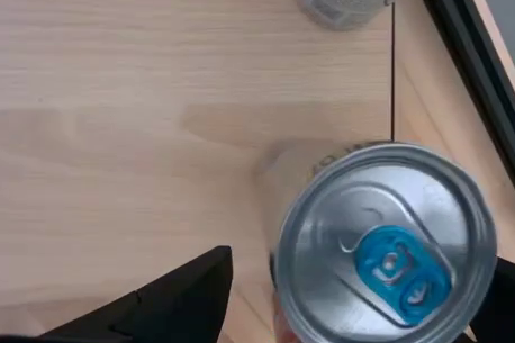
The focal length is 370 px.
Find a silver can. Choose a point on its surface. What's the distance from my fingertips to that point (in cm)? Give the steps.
Where the fingertips would meet: pixel (347, 257), depth ≈ 10.9 cm
Silver can: pixel (380, 227), depth ≈ 8.3 cm
Forward = object depth - fingertip depth = 8.3 - 10.9 = -2.6 cm
Right of the fingertips ≈ 0.5 cm
Down from the fingertips ≈ -1.1 cm
Distance = √(forward² + right² + down²) = √((-2.6)² + 0.5² + (-1.1)²) = 2.9 cm
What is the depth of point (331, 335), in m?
0.09
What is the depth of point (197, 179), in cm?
20.5
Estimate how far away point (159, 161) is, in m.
0.20
